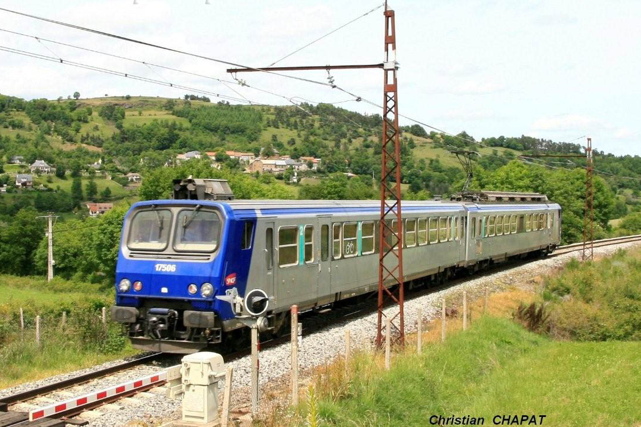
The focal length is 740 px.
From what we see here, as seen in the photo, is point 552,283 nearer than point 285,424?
No

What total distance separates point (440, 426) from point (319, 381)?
73.0 inches

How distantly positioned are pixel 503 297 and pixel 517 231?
920cm

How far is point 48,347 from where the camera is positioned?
14.2 metres

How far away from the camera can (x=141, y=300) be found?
13483 mm

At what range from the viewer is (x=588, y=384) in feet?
45.7

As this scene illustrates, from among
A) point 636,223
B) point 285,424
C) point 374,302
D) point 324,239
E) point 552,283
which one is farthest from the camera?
point 636,223

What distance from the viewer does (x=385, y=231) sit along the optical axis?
2037 centimetres

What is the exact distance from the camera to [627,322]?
23.8 meters

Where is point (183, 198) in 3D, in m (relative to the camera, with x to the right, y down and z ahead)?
(-2.70, -0.29, 14.61)

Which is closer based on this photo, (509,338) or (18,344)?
(18,344)

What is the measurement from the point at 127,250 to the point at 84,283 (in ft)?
211

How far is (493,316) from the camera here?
1965 centimetres

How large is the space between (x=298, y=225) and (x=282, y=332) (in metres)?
2.31

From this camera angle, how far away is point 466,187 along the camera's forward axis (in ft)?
96.1

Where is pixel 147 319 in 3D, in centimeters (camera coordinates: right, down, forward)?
(-311, 190, 1328)

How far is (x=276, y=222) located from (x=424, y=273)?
9808mm

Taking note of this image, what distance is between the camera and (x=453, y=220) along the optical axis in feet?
83.5

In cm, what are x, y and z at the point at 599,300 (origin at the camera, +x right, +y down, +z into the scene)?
(998, 312, 2673)

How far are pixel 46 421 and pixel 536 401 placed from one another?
758cm

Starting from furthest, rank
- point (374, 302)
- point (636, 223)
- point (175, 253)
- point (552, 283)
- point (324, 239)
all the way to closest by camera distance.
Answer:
point (636, 223), point (552, 283), point (374, 302), point (324, 239), point (175, 253)

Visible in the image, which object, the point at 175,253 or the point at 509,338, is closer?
the point at 175,253

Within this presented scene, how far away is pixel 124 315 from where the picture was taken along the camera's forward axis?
43.7 feet
